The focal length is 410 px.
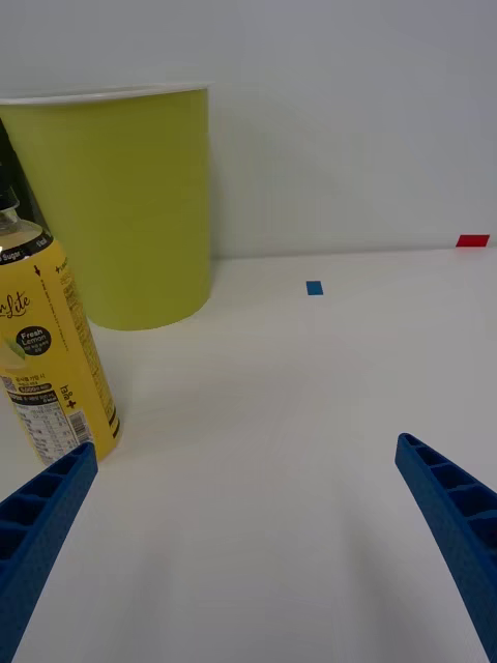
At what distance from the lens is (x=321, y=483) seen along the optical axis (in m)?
0.277

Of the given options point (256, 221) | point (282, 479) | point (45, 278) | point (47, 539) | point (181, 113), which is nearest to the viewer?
point (47, 539)

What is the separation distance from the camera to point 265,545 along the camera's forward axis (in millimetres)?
243

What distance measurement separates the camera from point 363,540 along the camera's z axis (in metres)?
0.242

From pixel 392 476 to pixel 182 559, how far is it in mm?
149

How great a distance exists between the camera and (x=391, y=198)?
55.1 cm

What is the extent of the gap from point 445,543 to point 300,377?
0.875ft

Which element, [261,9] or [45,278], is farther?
[261,9]

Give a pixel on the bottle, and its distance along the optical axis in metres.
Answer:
(50, 347), 0.239 metres

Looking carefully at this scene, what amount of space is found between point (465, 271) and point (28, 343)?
51.9 cm

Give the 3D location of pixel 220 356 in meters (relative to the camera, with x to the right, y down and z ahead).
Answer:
(-0.024, 0.022, 0.403)

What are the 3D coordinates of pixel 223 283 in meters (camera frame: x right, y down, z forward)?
(-0.028, -0.067, 0.538)

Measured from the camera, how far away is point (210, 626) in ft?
0.683

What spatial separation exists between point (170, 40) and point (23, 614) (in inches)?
20.88

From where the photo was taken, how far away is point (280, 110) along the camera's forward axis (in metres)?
0.489

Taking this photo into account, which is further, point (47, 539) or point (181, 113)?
point (181, 113)

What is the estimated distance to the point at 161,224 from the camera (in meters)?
0.390

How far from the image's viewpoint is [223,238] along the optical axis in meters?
0.583
